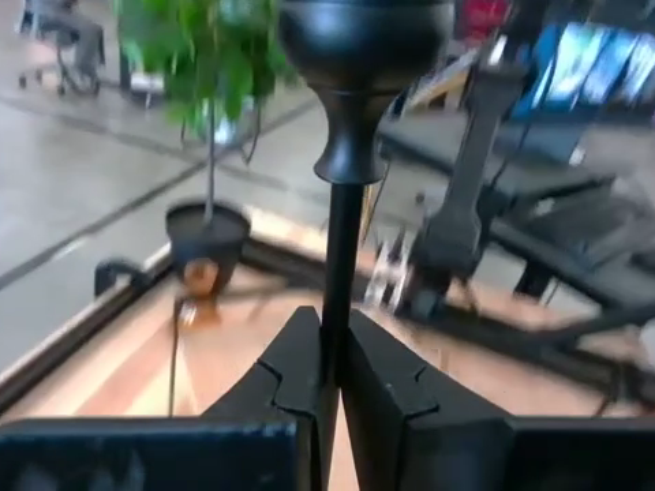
[request] Estimate how far from the lens the surface at (x=362, y=351) is. [mm] Roughly is fine. Digits only.
[reply] 81
[request] When you look at this photo, can you tell me which of the two, the surface at (x=423, y=351) or the surface at (x=294, y=363), is positioned farther away from the camera that took it?
[reply] surface at (x=423, y=351)
[request] What's the depth to the surface at (x=77, y=345)? [mm] Roughly is fine. Digits only.
[reply] 478
[request] How far back from the lens is the surface at (x=33, y=201)? [mm] Roughly is fine. Digits only.
[reply] 2223
[request] what is distance of the surface at (x=11, y=162) to the camera
[mm] Roughly is fine. Digits only.
[reply] 2515
[request] Could you estimate how far the surface at (x=351, y=242) is from the camera? [mm] Roughly is fine. Digits only.
[reply] 87
